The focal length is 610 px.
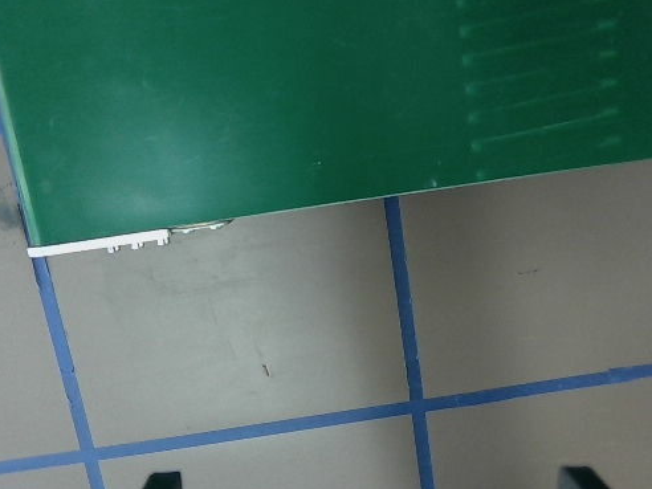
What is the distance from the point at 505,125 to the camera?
0.33 m

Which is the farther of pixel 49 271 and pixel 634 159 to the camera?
pixel 49 271

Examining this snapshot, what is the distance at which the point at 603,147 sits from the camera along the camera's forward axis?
333 millimetres

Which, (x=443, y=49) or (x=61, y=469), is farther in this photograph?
(x=61, y=469)

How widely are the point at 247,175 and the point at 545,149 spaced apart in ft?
0.53

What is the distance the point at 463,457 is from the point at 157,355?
9.16 inches

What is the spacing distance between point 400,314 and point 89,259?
0.709ft

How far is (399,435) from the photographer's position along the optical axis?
17.38 inches

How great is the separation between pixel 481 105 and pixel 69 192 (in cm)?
22.8

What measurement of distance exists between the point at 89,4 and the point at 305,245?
192 mm

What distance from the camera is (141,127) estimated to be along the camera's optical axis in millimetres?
330

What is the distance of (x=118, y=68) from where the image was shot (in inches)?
12.79

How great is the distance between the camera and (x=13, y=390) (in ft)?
1.41

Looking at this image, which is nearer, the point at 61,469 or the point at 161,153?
the point at 161,153

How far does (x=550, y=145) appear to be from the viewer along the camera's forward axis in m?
0.33

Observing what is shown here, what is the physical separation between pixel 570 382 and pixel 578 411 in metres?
0.02

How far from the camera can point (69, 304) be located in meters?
0.42

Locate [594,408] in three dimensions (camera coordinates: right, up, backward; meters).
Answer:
(0.194, -0.119, -0.441)

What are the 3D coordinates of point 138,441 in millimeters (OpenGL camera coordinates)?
(-135, -143, -438)

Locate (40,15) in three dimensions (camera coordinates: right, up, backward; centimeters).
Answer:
(-14.8, 11.9, -31.9)

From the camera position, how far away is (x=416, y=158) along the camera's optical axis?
33.3cm
